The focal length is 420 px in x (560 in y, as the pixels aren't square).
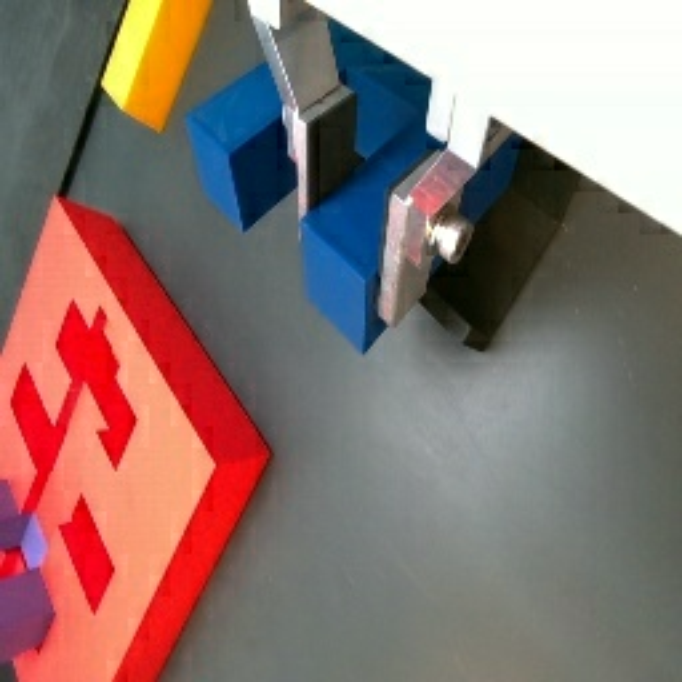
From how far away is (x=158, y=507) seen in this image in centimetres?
24.7

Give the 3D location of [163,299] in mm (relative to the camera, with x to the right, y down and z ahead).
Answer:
(-130, -26, 320)

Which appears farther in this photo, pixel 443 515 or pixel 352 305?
pixel 443 515

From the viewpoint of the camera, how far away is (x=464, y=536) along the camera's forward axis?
0.212 meters

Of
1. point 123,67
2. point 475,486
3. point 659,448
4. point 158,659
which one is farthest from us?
point 123,67

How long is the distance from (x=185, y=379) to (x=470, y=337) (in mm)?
176

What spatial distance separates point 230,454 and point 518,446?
0.155 meters

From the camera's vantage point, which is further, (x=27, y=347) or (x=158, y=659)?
(x=27, y=347)

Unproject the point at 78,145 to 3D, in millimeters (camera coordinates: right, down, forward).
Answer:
(-254, -149, 412)

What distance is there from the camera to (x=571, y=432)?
0.627 ft

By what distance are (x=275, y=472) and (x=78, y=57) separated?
344mm

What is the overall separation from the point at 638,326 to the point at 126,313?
286 mm

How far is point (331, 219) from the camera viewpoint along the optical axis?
153 millimetres

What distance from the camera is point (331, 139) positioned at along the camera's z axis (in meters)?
0.146

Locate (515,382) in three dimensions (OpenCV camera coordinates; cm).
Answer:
(9.0, 1.4, 20.4)

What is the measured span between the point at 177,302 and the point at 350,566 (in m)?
0.199

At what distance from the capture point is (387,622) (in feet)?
0.751

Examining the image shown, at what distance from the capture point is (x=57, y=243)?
31.9 centimetres

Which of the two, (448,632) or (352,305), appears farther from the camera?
(448,632)

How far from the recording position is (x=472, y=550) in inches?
8.24

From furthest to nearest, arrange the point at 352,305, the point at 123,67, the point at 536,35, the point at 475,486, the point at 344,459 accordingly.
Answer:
1. the point at 123,67
2. the point at 344,459
3. the point at 475,486
4. the point at 352,305
5. the point at 536,35

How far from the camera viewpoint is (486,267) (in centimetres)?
20.7

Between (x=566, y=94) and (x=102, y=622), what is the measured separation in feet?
1.051
